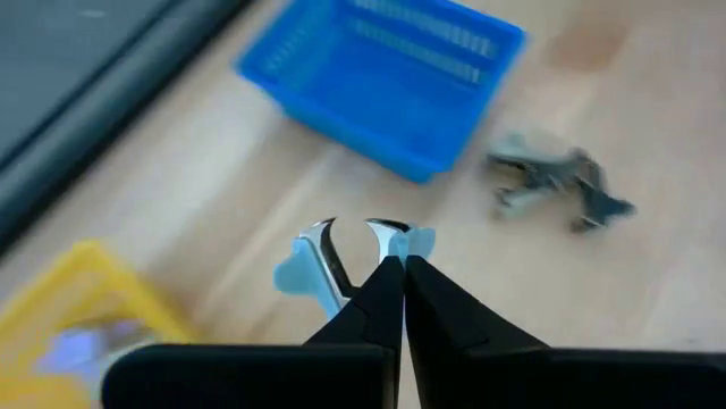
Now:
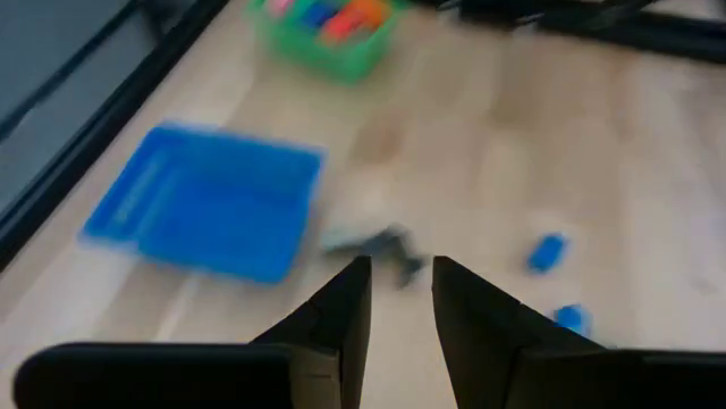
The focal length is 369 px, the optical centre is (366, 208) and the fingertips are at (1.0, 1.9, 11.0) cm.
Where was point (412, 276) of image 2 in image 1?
[608, 219]
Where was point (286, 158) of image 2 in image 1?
[476, 31]
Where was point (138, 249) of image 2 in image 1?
[283, 105]
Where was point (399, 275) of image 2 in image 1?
[580, 215]
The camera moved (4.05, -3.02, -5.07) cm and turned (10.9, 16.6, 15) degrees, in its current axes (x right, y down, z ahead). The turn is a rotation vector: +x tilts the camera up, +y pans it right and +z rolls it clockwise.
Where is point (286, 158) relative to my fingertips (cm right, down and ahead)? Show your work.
Match in image 1: (476, 31)
Lens distortion: small
With the camera's turn undone = (476, 31) rotated by (-10.9, -16.6, -15) degrees = (327, 107)
Shift in y = 107 - 158 = -51 px
Pixels from centre = 107 - 208 = -101 px
Depth = (focal length · move down - pixels from centre · move ahead) / shift = (369 · (-3.02) - (-101) · (-5.07)) / (-51) = (-1114.38 - 512.07) / (-51) = -1626.45 / (-51) = 31.9 cm
Right of the camera = (x - centre x) · depth / focal length = (286 - 366) · 31.9 / 369 = -6.9 cm
Down from the camera = (y - centre y) · depth / focal length = (158 - 208) · 31.9 / 369 = -4.3 cm
From the fingertips = (right, down, depth) - fingertips = (-6.9, -4.3, 31.9) - (1.0, 1.9, 11.0) = (-7.9, -6.2, 20.9) cm
If I closed now, would that point be between the fingertips? no
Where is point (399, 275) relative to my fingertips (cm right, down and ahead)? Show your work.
Match in image 1: (580, 215)
Lens distortion: small
With the camera's turn undone = (580, 215) rotated by (-10.9, -16.6, -15) degrees = (460, 244)
Shift in x = 460 - 399 = 61 px
Pixels from centre = 460 - 366 = 94 px
Depth = (focal length · move right - pixels from centre · move ahead) / shift = (369 · 4.05 - 94 · (-5.07)) / 61 = (1494.45 - (-476.58)) / 61 = 1971.03 / 61 = 32.3 cm
Right of the camera = (x - centre x) · depth / focal length = (399 - 366) · 32.3 / 369 = 2.9 cm
Down from the camera = (y - centre y) · depth / focal length = (275 - 208) · 32.3 / 369 = 5.9 cm
From the fingertips = (right, down, depth) - fingertips = (2.9, 5.9, 32.3) - (1.0, 1.9, 11.0) = (1.9, 4.0, 21.3) cm
If I closed now, would that point be between the fingertips? no
